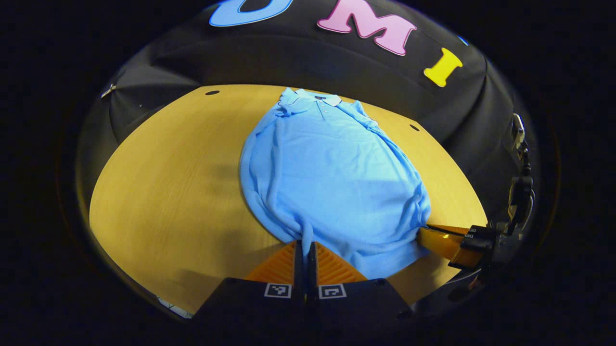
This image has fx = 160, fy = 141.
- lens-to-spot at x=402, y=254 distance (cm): 14.9
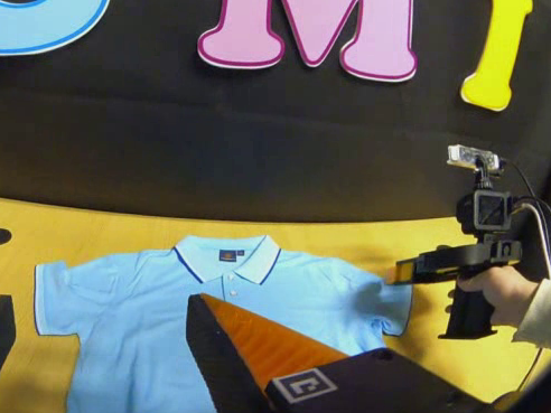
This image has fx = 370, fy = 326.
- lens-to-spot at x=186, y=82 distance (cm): 43.7
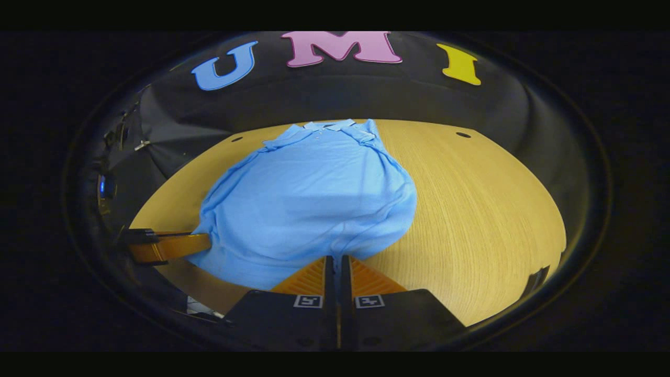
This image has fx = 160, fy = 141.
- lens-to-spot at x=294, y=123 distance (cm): 60.9
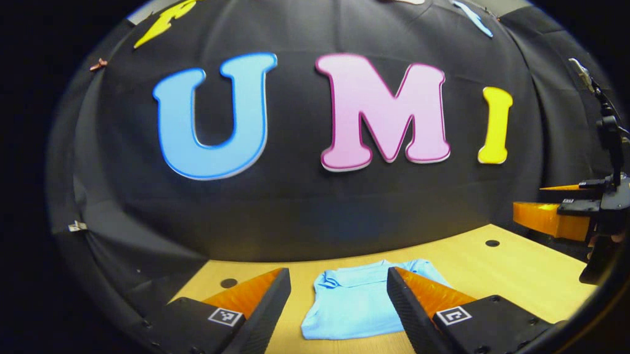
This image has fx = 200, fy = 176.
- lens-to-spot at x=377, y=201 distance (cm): 46.9
